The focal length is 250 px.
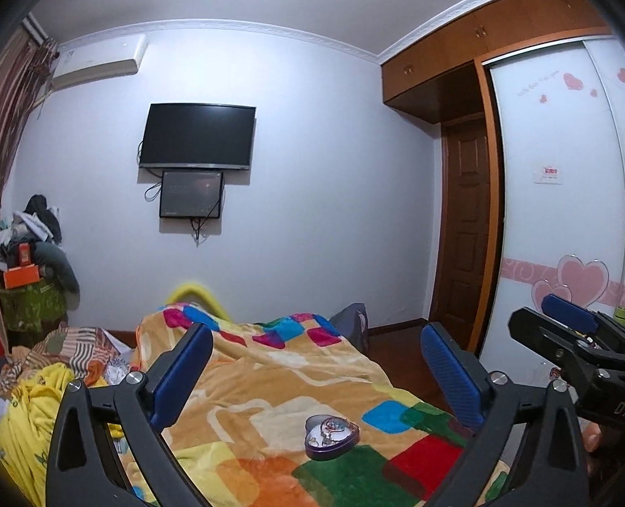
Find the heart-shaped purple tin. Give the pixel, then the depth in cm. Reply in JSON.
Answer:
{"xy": [332, 436], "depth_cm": 36.3}

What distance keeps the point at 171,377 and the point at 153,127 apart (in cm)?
169.4

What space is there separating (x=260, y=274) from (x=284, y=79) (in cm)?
144.9

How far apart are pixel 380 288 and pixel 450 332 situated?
0.799 meters

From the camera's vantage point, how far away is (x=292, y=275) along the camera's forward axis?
176.6 cm

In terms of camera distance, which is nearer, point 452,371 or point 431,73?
point 452,371

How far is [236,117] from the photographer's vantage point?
1399 mm

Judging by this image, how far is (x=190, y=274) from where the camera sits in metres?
1.501

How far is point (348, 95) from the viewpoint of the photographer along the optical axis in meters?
1.733

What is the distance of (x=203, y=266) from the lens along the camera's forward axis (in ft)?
5.015

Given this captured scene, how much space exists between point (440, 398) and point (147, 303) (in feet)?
6.472

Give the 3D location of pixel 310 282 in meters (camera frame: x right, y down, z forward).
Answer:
(-0.015, 0.212, 1.827)

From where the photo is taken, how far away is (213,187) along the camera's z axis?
141.4 centimetres

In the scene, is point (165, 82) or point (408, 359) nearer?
point (165, 82)

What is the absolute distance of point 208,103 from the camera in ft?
4.316

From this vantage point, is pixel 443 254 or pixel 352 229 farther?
pixel 443 254

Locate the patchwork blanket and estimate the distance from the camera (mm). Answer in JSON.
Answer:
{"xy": [251, 382], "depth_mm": 513}

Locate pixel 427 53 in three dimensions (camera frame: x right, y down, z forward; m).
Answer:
(0.832, -1.457, 1.251)

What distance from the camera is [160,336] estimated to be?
674 mm
